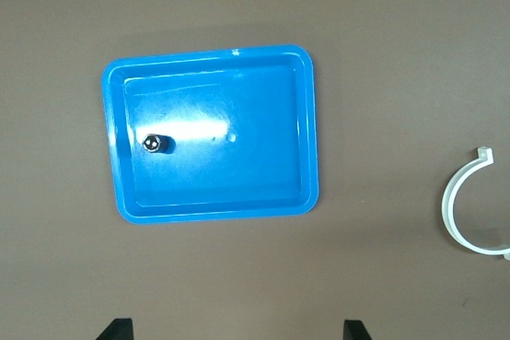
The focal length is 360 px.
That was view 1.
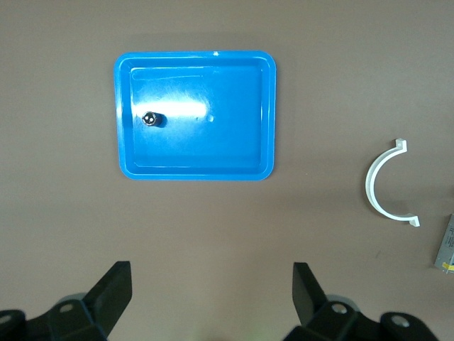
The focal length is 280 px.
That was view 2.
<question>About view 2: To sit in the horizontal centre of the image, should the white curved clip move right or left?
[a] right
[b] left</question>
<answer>[b] left</answer>
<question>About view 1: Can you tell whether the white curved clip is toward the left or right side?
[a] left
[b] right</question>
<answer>[b] right</answer>
